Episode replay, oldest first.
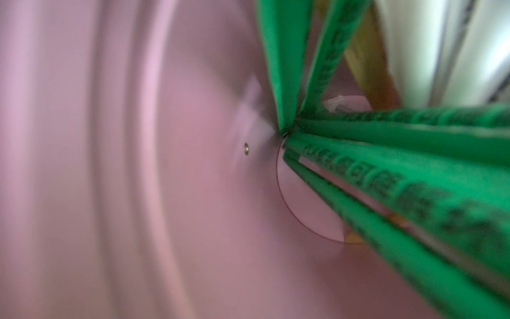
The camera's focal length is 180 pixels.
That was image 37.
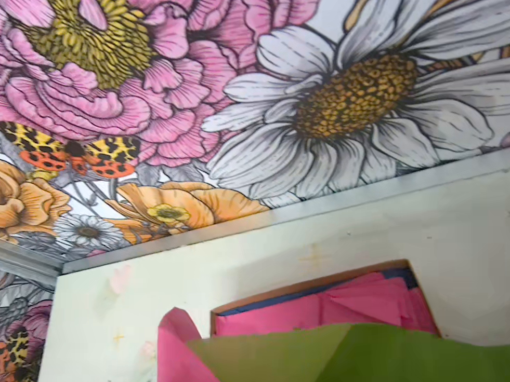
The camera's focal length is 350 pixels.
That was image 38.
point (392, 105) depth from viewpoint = 36 cm
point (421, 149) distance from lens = 41 cm
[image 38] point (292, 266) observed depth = 44 cm
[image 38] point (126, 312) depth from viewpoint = 52 cm
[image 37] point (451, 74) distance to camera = 6 cm
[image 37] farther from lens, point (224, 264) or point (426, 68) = point (224, 264)
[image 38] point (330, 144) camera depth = 40 cm
